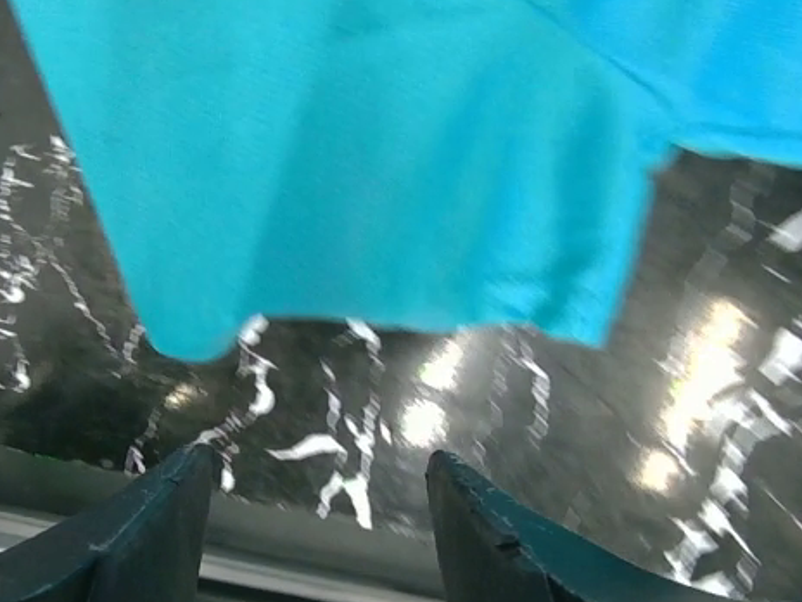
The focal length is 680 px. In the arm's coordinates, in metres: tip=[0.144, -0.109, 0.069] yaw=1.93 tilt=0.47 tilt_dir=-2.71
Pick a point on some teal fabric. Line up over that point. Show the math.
Teal fabric: at (422, 146)
Going straight down, the gripper lands at: (329, 370)
Offset right in the picture ≈ 0.023 m
Offset up in the picture ≈ 0.066 m
Picture right, in the arm's axes = (cos(yaw), sin(yaw)) = (cos(1.93), sin(1.93)) = (-0.352, 0.936)
Picture up, in the arm's axes = (-sin(yaw), cos(yaw)) = (-0.936, -0.352)
Move = offset right × picture right + offset up × picture up = 0.023 × (-0.352, 0.936) + 0.066 × (-0.936, -0.352) = (-0.070, -0.002) m
New position = tip + move = (0.144, -0.109) + (-0.070, -0.002) = (0.074, -0.111) m
Distance to move = √((-0.070)² + (-0.002)²) = 0.070 m
Lined up before moving (within 0.02 m)? 0.070 ≥ 0.02, so no
